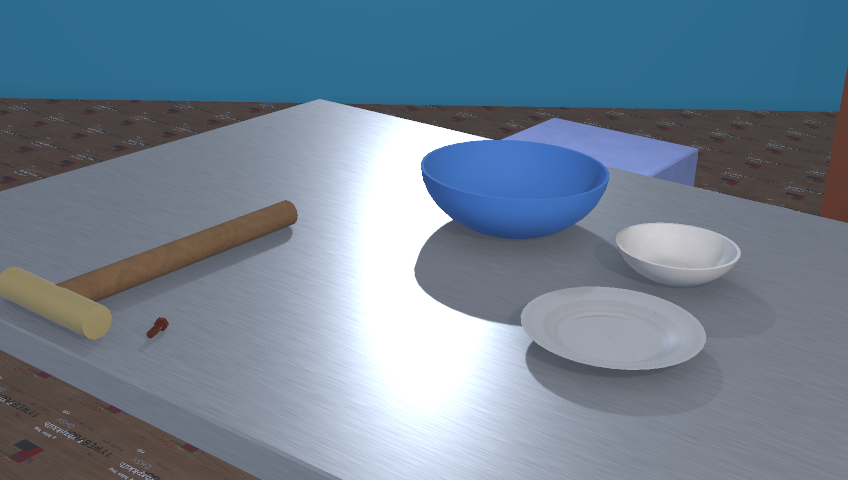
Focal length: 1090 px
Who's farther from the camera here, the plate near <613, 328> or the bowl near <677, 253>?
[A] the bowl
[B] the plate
[A] the bowl
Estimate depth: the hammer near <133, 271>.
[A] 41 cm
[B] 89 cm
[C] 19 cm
[B] 89 cm
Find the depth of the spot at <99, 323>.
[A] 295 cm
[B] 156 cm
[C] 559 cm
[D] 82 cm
[D] 82 cm
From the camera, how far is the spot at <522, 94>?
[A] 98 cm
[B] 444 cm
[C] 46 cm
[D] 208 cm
[B] 444 cm
